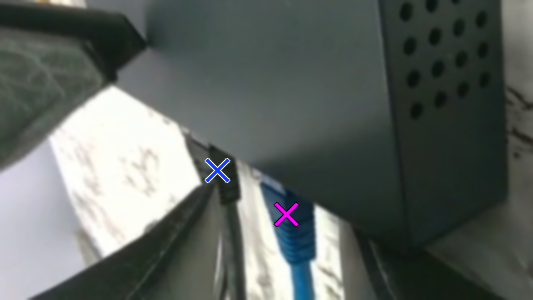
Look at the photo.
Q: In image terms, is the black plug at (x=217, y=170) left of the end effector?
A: yes
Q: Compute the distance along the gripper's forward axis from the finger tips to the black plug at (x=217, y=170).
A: approximately 2.8 cm
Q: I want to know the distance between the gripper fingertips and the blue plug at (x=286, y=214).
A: approximately 0.5 cm
